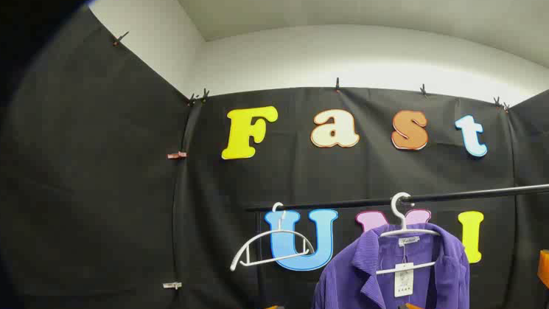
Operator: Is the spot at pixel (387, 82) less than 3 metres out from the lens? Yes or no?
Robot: Yes.
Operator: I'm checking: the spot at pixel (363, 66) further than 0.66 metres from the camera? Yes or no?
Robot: Yes.
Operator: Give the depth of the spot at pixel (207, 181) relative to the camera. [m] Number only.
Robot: 1.21
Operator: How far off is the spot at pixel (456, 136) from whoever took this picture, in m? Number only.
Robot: 0.97
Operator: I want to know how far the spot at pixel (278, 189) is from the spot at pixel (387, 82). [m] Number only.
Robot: 0.98
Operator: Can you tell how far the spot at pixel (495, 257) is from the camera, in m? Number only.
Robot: 0.69
